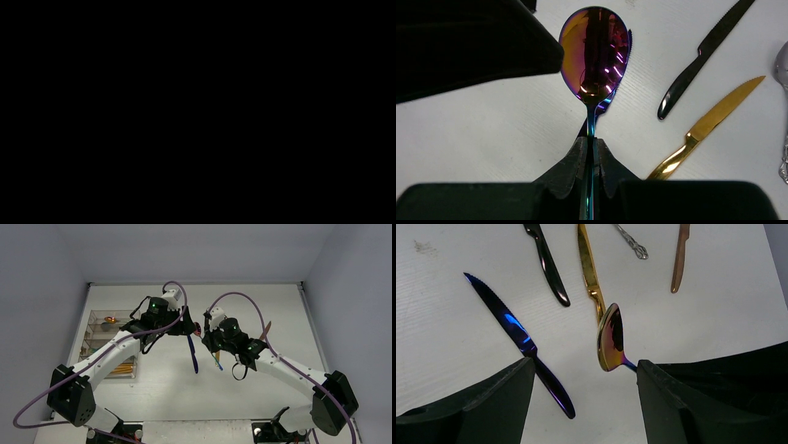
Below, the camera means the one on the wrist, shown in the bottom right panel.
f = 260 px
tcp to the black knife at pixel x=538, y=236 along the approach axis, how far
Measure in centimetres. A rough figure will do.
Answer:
21
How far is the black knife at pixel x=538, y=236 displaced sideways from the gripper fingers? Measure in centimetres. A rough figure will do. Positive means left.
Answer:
6
